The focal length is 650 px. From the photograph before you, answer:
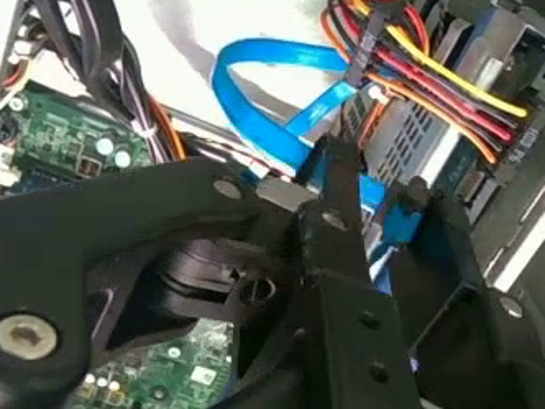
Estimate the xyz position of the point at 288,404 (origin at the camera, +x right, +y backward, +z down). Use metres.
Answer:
(0.002, -0.079, 0.024)

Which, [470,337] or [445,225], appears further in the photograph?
[445,225]

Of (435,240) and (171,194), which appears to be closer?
(171,194)

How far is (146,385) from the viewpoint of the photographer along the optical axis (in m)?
0.400

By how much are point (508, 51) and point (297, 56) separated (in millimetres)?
61

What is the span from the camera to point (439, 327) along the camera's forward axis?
123 mm

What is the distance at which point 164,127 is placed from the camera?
0.269 metres

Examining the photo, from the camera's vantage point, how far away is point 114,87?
0.256 m

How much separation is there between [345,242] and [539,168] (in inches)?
3.95

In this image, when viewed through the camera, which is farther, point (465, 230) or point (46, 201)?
point (465, 230)

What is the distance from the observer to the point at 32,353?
68mm

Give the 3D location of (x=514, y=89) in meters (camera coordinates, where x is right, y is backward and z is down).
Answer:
(0.069, -0.181, -0.033)

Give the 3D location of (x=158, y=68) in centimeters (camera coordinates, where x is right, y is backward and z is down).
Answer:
(-5.5, -33.0, -6.6)

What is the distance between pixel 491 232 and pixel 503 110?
0.040 metres

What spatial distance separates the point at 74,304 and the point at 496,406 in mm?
62

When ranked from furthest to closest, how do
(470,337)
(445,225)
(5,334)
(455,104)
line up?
1. (455,104)
2. (445,225)
3. (470,337)
4. (5,334)

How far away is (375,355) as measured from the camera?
82 mm

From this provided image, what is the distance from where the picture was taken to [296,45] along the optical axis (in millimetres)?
198

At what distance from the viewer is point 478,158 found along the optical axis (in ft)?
0.616

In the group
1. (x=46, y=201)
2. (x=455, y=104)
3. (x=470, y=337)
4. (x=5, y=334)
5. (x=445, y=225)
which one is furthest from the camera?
(x=455, y=104)

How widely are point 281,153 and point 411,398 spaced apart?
0.102m

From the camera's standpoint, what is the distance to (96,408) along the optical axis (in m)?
0.407
